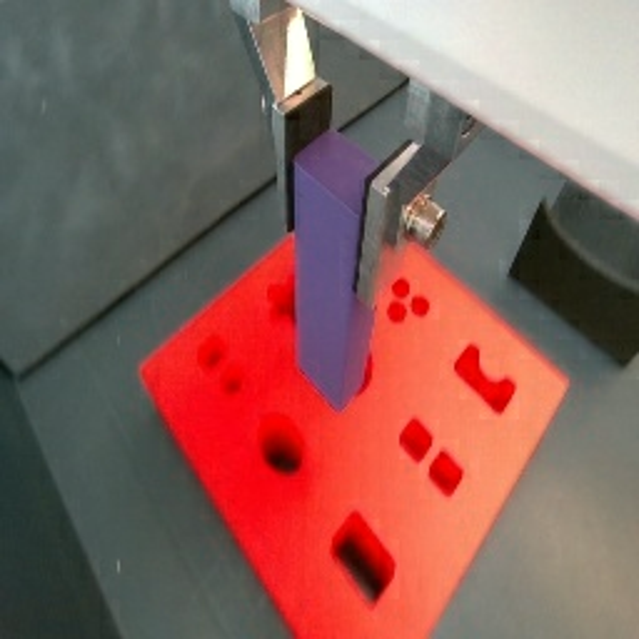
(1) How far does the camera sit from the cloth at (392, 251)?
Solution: No cloth in this image
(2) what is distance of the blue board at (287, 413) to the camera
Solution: Not visible
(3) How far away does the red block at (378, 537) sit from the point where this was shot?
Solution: 23.7 centimetres
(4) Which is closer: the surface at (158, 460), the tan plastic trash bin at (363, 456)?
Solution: Not in frame
